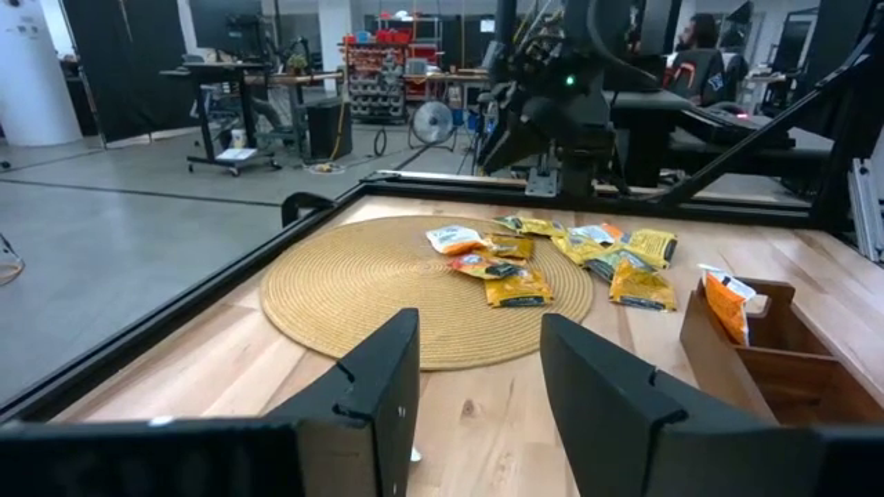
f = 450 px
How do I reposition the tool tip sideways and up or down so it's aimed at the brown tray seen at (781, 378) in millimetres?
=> Right by 227 mm; down by 136 mm.
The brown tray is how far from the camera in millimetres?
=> Approx. 315 mm.
